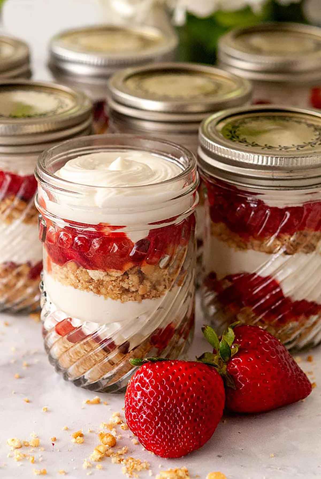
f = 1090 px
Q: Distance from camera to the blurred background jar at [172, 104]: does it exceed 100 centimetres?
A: No.
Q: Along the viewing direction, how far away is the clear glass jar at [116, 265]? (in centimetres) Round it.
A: The clear glass jar at [116, 265] sits about 45 centimetres away.
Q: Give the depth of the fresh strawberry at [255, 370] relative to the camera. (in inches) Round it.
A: Approximately 18 inches.
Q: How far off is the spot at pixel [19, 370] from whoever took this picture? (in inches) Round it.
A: Looks like 20 inches.
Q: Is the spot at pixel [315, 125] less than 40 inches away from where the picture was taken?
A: Yes.
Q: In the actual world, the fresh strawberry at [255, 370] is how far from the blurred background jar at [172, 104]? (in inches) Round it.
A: approx 6 inches
